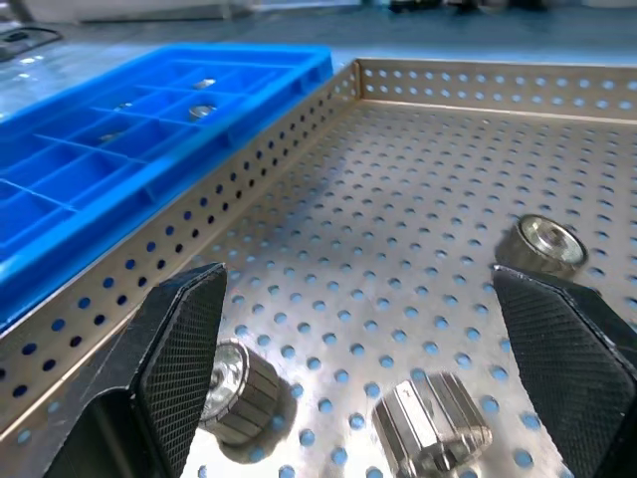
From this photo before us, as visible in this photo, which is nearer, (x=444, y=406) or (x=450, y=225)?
(x=444, y=406)

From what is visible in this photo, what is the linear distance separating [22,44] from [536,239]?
3.802 feet

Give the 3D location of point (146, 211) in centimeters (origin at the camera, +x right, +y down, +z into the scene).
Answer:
(-9.6, -1.8, 22.6)

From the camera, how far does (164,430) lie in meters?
0.065

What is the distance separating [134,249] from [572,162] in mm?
283

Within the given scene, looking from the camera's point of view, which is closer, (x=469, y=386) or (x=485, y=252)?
(x=469, y=386)

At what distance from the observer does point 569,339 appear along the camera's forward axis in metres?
0.072

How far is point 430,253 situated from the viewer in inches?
8.70

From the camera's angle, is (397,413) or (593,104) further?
(593,104)

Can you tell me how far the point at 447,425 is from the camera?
0.122m

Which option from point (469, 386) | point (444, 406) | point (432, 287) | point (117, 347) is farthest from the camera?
point (432, 287)

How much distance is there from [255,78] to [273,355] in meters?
0.309

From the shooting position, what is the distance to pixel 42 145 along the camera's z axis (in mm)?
361

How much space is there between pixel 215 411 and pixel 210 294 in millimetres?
76

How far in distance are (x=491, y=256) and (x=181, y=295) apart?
0.183 m

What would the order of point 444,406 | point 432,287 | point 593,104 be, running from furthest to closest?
point 593,104, point 432,287, point 444,406

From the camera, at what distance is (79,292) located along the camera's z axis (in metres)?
0.195

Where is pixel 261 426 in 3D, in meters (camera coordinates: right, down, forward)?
(-0.020, 0.072, 0.154)

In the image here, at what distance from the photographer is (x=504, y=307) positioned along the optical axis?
0.098 metres

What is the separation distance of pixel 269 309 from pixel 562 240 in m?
0.150

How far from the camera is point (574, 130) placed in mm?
290

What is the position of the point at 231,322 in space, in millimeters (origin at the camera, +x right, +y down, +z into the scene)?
(-43, 42, 207)

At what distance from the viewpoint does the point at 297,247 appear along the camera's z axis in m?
0.242
